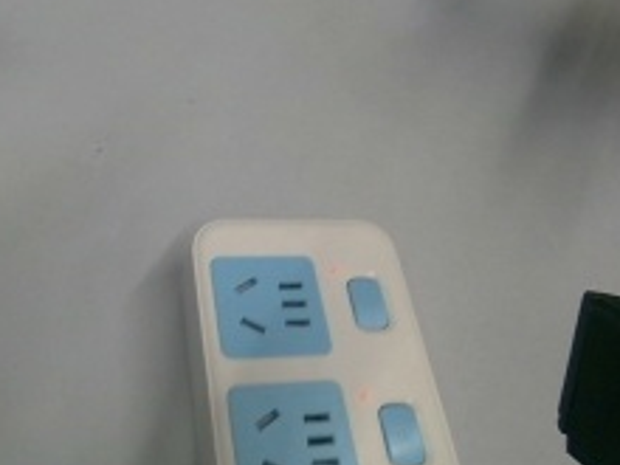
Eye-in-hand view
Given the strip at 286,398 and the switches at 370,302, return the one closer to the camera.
strip
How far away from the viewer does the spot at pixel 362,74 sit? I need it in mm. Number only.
302
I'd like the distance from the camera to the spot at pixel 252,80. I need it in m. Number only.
0.281
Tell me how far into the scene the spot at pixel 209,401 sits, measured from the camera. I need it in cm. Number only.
16.7
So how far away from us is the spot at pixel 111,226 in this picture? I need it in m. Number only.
0.220
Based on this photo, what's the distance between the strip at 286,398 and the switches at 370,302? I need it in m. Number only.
0.044
